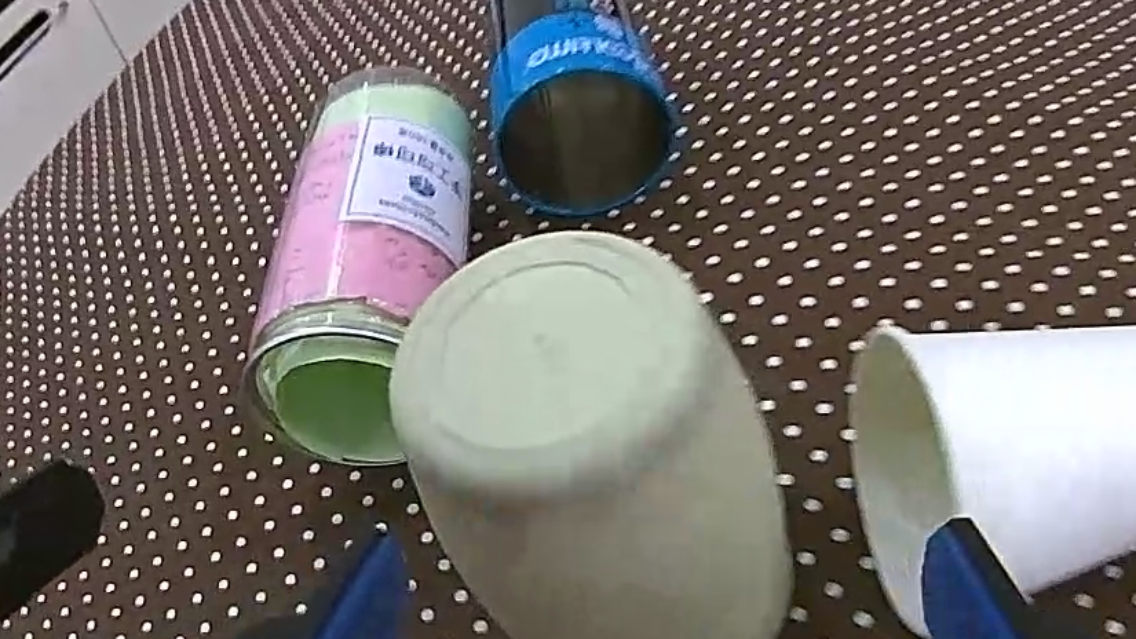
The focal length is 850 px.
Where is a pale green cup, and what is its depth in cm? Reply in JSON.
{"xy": [590, 457], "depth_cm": 13.2}
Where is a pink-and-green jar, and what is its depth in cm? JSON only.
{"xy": [364, 255], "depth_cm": 23.7}
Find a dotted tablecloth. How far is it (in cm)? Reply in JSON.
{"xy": [935, 124], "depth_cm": 32.7}
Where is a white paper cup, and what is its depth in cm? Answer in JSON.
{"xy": [1051, 449], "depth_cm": 16.1}
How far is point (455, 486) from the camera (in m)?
0.137
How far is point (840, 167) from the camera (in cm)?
31.9
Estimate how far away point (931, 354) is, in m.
0.174
